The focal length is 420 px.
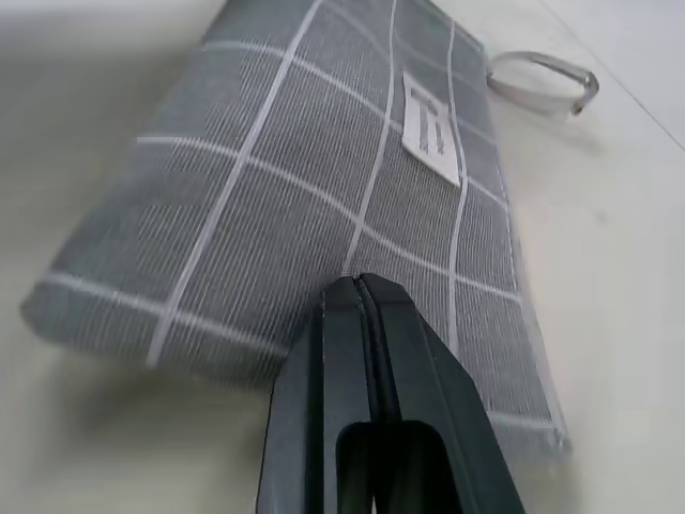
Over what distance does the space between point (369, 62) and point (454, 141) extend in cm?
4.0

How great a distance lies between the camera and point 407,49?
15.5 cm

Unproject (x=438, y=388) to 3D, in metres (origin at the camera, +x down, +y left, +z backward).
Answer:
(0.019, -0.015, -0.062)

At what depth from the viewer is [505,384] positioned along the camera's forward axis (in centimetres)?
10.5

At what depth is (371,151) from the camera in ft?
0.389

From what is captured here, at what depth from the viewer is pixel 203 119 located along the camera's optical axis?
0.097m

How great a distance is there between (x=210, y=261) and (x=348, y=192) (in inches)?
1.67

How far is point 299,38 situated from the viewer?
118 mm

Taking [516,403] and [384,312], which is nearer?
[384,312]

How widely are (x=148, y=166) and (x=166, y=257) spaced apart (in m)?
0.022

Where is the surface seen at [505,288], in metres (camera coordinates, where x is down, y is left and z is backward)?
(0.009, -0.050, -0.124)

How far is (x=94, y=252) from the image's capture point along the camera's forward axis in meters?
0.076

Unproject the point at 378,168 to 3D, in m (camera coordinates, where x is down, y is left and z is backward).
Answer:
(-0.025, -0.012, -0.118)

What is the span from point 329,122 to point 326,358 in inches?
2.76

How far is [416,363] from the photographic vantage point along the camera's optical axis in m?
0.065

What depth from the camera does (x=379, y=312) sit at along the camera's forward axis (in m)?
0.073

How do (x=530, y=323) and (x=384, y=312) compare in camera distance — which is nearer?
(x=384, y=312)

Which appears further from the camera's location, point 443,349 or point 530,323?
point 530,323

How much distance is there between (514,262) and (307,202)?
7.4cm

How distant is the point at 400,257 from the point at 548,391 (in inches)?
2.14

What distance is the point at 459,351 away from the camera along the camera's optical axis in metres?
0.102
